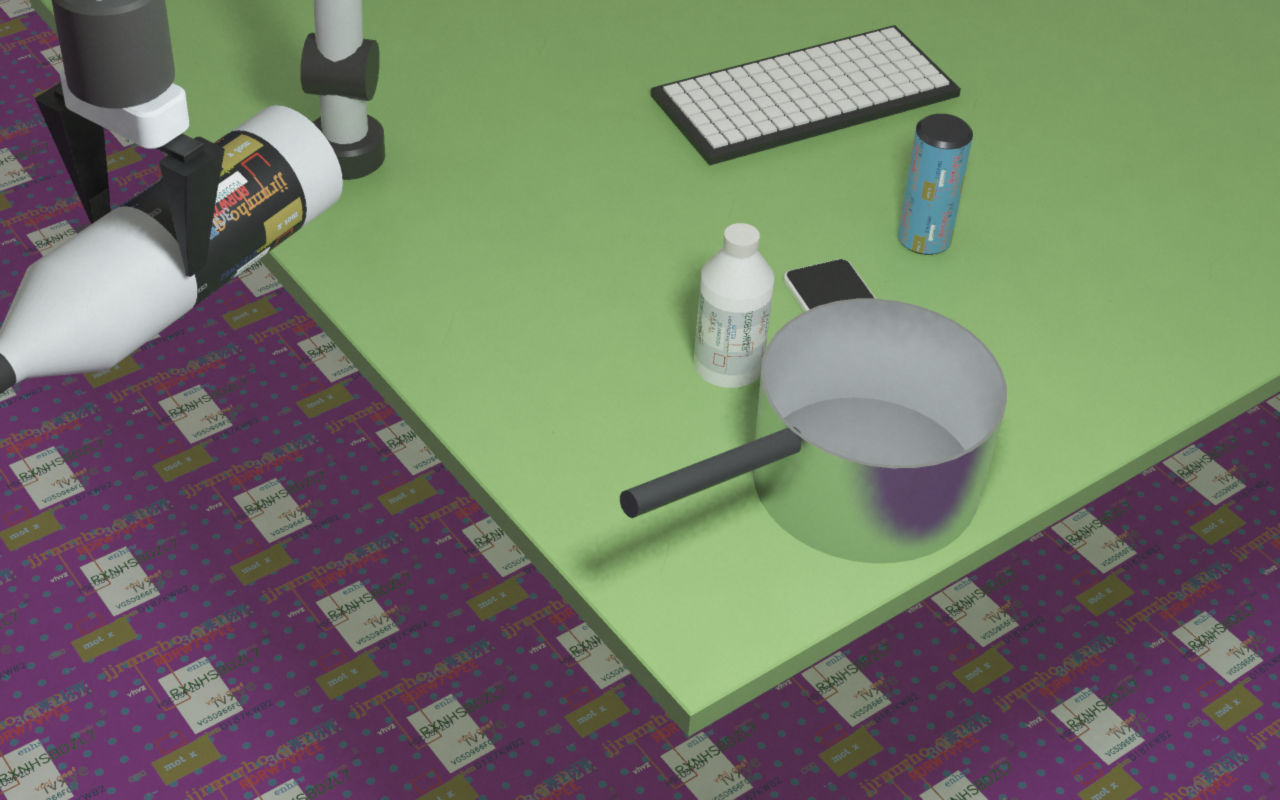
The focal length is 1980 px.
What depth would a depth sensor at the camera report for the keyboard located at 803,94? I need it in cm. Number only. 205
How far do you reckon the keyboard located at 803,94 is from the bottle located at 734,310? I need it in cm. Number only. 44
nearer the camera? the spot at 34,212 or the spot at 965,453 spot at 965,453
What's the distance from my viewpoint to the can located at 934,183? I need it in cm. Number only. 184
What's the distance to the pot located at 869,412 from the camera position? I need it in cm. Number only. 173
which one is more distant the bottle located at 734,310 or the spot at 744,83 spot at 744,83
